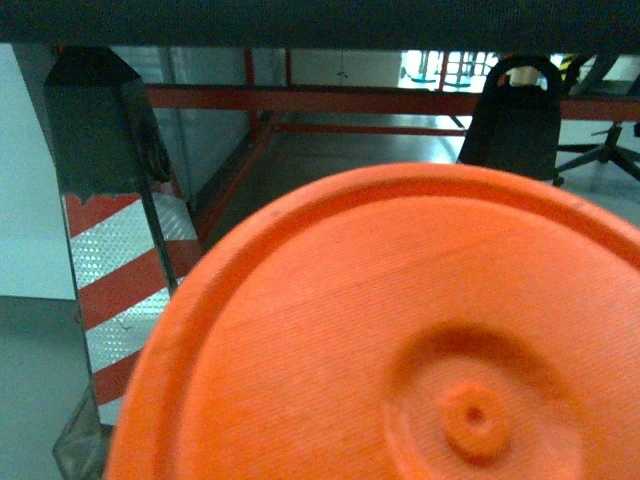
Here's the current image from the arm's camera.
Measured from the camera, the orange moulded disc @ 401,341 is 0.07 meters away.
In this image, the depth of the spot at pixel 178,343 is roughly 0.07 meters.
The depth at the spot at pixel 291,393 is 0.07 meters.
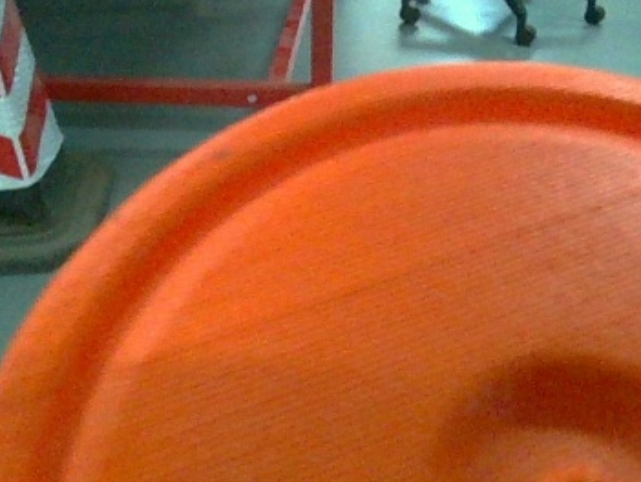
Measured from the camera, the spot at pixel 176,360 is 0.09 meters away.
In this image, the depth of the orange round capacitor @ 450,389 is roughly 0.09 meters.
The depth at the spot at pixel 393,466 is 0.08 meters.
